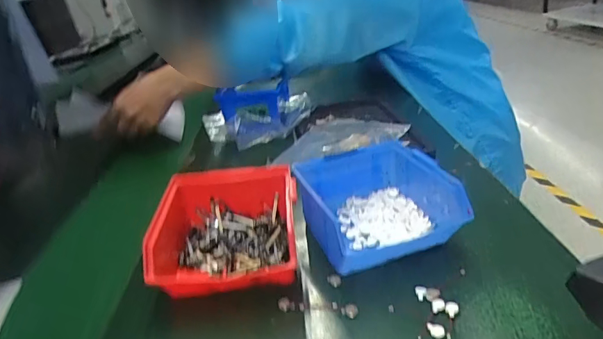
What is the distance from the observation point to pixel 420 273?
0.363 metres

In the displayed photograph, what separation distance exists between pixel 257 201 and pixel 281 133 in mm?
237

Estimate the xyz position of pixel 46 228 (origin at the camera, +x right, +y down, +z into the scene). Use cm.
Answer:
(-51.3, 11.8, 86.7)

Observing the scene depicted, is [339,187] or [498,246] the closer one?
[498,246]

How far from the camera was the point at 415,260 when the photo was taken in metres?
0.382

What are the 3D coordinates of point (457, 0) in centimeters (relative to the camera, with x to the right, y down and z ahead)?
(30.4, -32.9, 83.9)

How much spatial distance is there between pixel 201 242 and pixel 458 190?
0.794 feet

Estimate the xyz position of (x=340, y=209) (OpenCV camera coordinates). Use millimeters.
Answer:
(42, 43, 460)

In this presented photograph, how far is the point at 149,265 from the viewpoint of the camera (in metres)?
0.333

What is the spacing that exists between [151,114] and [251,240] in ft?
1.156

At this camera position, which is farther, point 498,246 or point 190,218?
point 190,218

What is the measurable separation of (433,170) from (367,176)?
0.083 meters

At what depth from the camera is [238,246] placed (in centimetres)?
40.3

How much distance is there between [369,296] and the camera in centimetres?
35.0

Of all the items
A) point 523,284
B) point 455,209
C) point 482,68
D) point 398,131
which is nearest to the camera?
point 523,284

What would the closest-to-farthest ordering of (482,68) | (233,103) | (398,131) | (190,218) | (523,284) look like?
(523,284)
(190,218)
(398,131)
(233,103)
(482,68)

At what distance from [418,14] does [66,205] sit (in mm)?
769

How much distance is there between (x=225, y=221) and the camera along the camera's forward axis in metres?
0.424

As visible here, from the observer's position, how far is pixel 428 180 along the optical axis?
40.5 centimetres

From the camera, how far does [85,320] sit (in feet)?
3.125

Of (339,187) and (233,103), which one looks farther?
(233,103)

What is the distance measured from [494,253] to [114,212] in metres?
0.764

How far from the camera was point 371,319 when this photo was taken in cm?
32.8
